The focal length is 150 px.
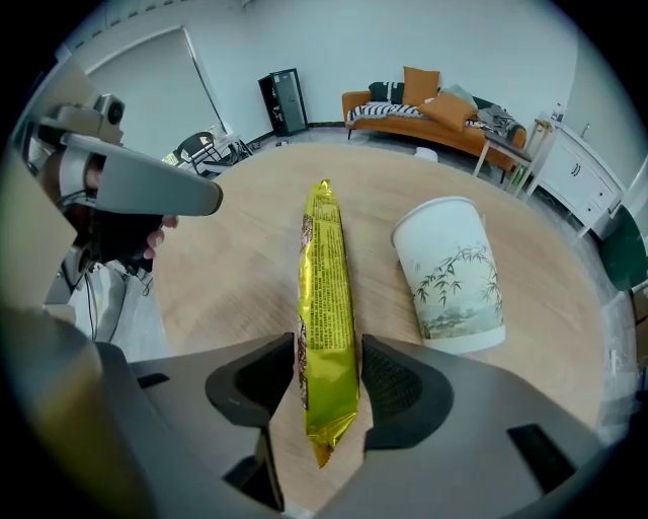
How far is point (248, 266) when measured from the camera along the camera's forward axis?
16.5 cm

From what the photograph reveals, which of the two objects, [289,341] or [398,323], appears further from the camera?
[398,323]

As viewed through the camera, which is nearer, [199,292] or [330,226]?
[330,226]

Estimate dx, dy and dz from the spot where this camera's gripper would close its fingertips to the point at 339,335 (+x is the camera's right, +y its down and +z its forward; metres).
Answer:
(0.014, -0.008, -0.019)

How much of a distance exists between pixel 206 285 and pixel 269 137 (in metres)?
3.22

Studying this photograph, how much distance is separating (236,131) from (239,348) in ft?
10.32

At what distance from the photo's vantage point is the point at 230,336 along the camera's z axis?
4.87 inches

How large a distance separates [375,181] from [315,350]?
9.07 inches

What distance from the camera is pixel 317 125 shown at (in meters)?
2.03

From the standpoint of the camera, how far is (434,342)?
7.1cm

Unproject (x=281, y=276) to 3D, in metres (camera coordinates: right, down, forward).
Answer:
(-0.046, 0.015, 0.150)

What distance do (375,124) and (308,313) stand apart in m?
1.78

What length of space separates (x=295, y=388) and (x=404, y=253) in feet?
0.42

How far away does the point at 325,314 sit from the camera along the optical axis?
0.09m

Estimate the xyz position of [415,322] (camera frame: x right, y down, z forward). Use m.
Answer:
(0.070, 0.049, 0.107)

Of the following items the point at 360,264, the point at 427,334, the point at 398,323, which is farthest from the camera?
the point at 360,264

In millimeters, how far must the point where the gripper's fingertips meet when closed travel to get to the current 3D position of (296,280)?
57

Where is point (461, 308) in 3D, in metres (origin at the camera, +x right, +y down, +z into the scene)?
(0.068, 0.024, 0.061)

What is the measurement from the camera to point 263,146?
1969mm

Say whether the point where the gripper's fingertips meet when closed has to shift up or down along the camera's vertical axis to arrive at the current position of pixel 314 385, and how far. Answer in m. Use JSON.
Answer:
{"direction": "down", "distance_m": 0.024}

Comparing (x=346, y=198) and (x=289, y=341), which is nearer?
(x=289, y=341)

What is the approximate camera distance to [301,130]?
2.02 m

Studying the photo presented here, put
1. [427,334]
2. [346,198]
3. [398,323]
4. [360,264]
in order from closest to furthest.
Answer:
1. [427,334]
2. [398,323]
3. [360,264]
4. [346,198]

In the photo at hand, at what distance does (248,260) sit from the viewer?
0.556ft

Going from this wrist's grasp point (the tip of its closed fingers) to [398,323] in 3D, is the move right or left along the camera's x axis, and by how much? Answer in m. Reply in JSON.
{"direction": "right", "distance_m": 0.063}

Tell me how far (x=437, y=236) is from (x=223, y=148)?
2969 mm

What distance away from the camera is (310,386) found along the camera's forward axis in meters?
0.08
